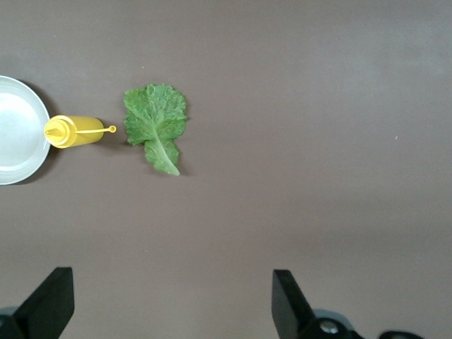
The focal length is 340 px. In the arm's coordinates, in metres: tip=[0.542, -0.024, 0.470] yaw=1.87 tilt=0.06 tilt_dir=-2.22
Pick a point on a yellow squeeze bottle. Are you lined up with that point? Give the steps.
Yellow squeeze bottle: at (72, 132)
Spot straight below the gripper: (198, 167)
Gap right in the picture ≈ -0.175 m
Gap up in the picture ≈ 0.071 m
Picture right, in the arm's axes = (cos(yaw), sin(yaw)) = (cos(1.87), sin(1.87)) = (-0.295, 0.956)
Picture up, in the arm's axes = (-sin(yaw), cos(yaw)) = (-0.956, -0.295)
Move = gap right × picture right + gap up × picture up = -0.175 × (-0.295, 0.956) + 0.071 × (-0.956, -0.295) = (-0.016, -0.188) m
New position = tip + move = (0.542, -0.024) + (-0.016, -0.188) = (0.526, -0.212) m
Length of the move = √((-0.016)² + (-0.188)²) = 0.189 m
Lined up (within 0.02 m)? 0.189 ≥ 0.02, so no
